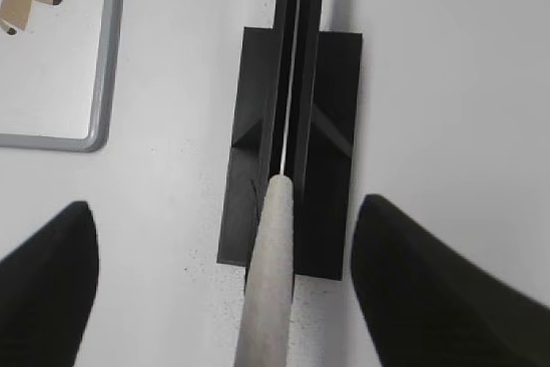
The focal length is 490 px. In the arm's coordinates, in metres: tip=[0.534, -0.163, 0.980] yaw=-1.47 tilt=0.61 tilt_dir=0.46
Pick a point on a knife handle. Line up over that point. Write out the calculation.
Knife handle: at (275, 284)
Spot straight below the gripper: (264, 228)
Error right in the picture ≈ 0.004 m
Error up in the picture ≈ -0.020 m
Picture right, in the arm's axes = (cos(yaw), sin(yaw)) = (cos(-1.47), sin(-1.47)) = (0.101, -0.995)
Picture up, in the arm's axes = (-sin(yaw), cos(yaw)) = (0.995, 0.101)
Move = error right × picture right + error up × picture up = 0.004 × (0.101, -0.995) + (-0.020) × (0.995, 0.101) = (-0.019, -0.006) m
Goal = tip + move = (0.534, -0.163) + (-0.019, -0.006) = (0.515, -0.169) m
Length of the move = √((-0.019)² + (-0.006)²) = 0.01992 m
Lined up to begin with (within 0.02 m)? 0.01992 < 0.02, so yes
